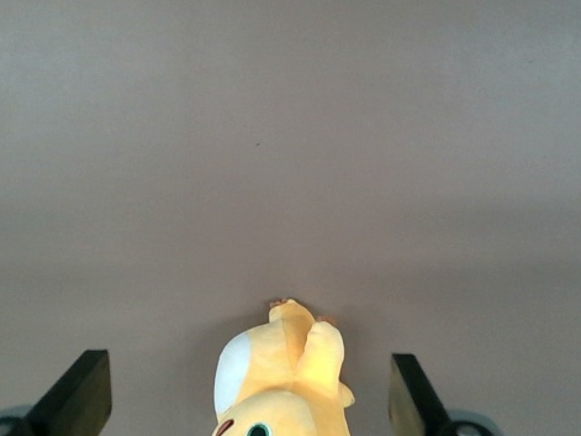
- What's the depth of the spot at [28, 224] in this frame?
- approx. 0.550 m
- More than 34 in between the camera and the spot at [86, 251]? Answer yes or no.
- no
